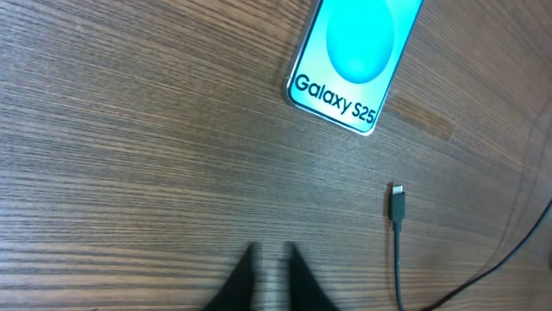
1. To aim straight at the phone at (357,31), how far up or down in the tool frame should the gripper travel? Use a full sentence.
Relative to where the jaws point in the wrist view, the phone at (357,31) is 2.6 inches up.
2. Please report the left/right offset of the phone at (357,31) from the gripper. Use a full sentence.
The horizontal offset in the image from the tool tip to the phone at (357,31) is 1.9 inches right.
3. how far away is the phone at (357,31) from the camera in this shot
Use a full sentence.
Along the camera's viewing axis, the phone at (357,31) is 6.3 inches out.
